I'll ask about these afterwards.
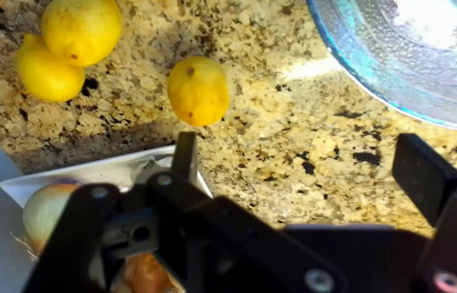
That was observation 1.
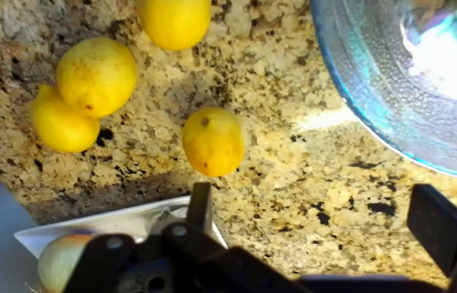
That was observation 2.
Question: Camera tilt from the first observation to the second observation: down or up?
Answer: up

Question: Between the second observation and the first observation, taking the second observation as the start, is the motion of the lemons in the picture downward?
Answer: no

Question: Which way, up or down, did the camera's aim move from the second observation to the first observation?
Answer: down

